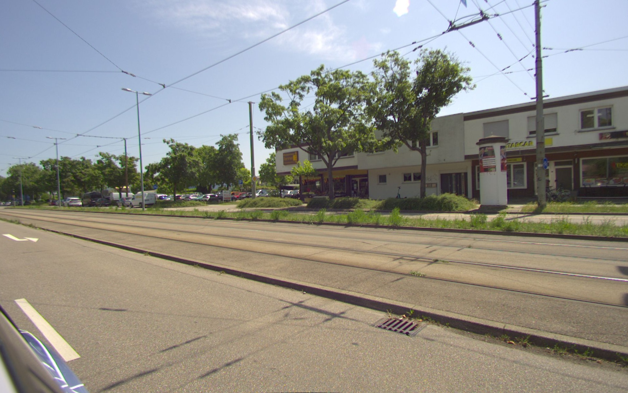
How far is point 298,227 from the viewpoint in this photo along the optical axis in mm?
13501

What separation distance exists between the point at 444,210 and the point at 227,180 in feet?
112

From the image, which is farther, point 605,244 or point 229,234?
point 229,234

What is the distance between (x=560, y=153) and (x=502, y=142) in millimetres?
8840

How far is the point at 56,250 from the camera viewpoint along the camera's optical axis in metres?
10.0

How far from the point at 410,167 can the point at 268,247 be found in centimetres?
2492

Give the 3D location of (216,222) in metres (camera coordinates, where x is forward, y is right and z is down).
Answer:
(17.36, -4.95, 1.42)

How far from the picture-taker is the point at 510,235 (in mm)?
9020

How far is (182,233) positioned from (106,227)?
7043 millimetres

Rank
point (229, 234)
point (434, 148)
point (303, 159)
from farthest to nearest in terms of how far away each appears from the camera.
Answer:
point (303, 159), point (434, 148), point (229, 234)

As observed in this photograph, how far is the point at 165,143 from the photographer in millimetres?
46590

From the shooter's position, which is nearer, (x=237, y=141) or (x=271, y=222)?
(x=271, y=222)

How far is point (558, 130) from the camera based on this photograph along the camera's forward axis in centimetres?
2220

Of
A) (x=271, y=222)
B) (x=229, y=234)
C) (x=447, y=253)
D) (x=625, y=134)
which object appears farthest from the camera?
(x=625, y=134)

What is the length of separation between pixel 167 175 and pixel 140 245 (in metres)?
37.3

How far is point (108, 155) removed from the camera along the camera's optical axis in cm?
5839

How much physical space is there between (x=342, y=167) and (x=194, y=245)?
2546 cm

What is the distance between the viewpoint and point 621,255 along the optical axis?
20.6 feet

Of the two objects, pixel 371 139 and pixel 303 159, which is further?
pixel 303 159

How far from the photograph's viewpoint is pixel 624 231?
7.96m

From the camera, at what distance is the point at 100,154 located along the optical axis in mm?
58685

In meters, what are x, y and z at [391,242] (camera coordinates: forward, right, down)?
(8.97, 2.26, 1.25)

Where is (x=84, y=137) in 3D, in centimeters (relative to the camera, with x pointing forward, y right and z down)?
(2164, -1489, -376)
